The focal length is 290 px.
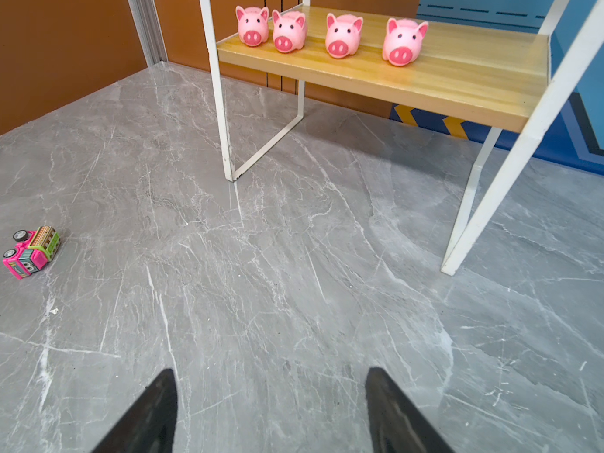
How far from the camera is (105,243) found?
0.324 meters

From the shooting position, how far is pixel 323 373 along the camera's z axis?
0.832 ft

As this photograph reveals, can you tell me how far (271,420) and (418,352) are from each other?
5.30 inches

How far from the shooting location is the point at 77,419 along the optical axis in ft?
0.710

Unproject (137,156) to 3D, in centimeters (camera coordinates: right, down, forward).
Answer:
(-26.1, -10.4, 43.5)

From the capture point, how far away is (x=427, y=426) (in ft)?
0.243

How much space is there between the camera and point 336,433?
0.747 ft

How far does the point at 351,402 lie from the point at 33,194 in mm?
462

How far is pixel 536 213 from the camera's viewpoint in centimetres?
39.2

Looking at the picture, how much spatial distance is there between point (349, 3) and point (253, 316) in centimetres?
48.9

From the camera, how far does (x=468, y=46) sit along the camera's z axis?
0.979 feet

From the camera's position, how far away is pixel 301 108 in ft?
1.686

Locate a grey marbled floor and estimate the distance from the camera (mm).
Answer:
(270, 256), 327 mm

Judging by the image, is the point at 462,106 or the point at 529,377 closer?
the point at 462,106

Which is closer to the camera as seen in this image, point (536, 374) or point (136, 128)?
point (536, 374)

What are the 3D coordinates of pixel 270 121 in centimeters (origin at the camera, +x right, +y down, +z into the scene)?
(-6.0, -17.7, 51.7)

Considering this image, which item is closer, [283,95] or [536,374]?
[536,374]

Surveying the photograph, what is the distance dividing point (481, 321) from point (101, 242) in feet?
1.330

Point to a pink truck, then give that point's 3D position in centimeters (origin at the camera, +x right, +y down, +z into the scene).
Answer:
(32, 254), at (-28.3, 2.7, 28.1)
